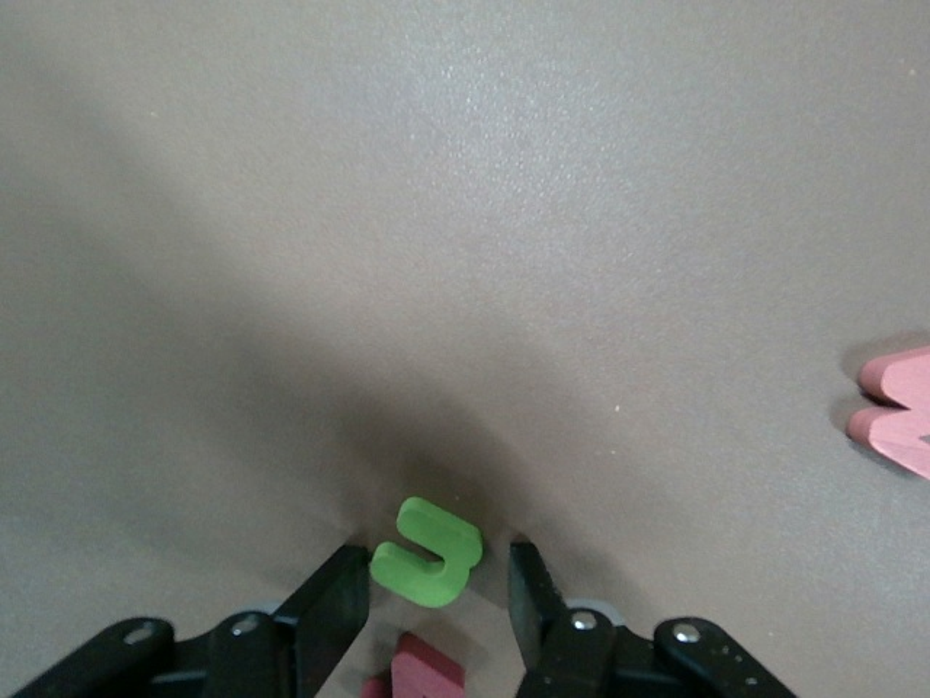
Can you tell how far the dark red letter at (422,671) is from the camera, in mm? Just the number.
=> 153
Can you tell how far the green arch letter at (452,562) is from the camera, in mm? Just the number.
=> 146
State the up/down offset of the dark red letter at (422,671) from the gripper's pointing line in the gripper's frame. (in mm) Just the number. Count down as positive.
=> +23
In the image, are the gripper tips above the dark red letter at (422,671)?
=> yes
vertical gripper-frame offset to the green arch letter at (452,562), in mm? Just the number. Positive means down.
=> -10
